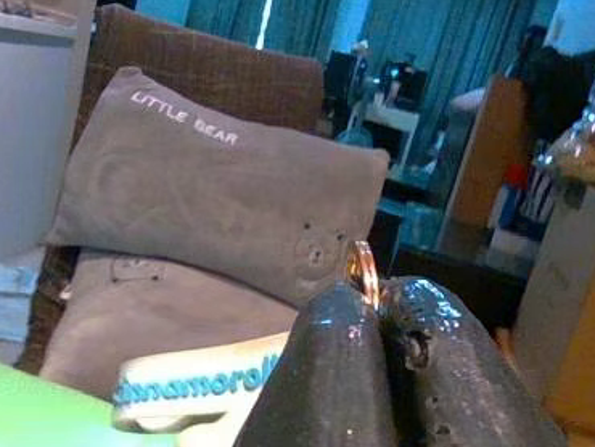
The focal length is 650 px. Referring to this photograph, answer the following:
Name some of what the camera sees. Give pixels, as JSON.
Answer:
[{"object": "keychain charm", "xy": [195, 388]}]

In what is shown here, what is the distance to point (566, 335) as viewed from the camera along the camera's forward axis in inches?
34.65

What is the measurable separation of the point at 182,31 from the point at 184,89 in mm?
91

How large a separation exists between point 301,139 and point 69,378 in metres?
0.437

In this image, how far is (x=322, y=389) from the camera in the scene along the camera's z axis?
0.208 ft

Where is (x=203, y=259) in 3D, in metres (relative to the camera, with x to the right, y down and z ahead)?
(-0.126, 0.050, 0.871)

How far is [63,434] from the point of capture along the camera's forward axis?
1.580ft

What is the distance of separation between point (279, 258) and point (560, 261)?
18.49 inches

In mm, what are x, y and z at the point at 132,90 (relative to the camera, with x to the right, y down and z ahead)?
(-223, -179, 889)

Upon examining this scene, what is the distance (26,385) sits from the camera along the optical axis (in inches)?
21.01

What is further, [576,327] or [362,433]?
[576,327]

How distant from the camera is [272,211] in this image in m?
0.872

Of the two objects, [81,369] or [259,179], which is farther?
[259,179]

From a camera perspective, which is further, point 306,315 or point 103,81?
point 103,81

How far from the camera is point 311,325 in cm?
7.6

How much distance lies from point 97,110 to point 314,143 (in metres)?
0.298

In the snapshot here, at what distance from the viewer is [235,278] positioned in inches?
34.66

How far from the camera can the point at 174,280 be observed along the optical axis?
2.824 ft
